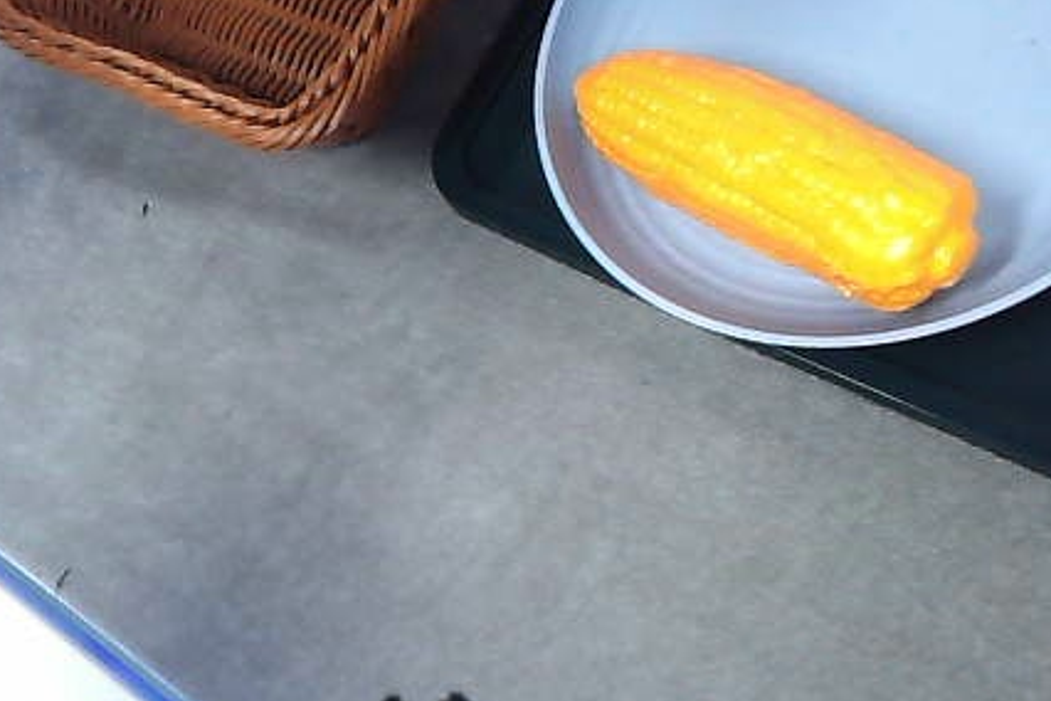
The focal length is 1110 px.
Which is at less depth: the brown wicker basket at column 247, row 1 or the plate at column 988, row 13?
The plate is nearer the lens.
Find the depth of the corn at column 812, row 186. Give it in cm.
Roughly 31.1 cm.
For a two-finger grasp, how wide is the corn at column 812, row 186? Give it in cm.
Somewhere near 4.6 cm.
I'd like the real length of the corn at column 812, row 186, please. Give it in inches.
Roughly 5.3 in.
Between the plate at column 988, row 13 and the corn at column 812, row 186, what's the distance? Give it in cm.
roughly 9.6 cm
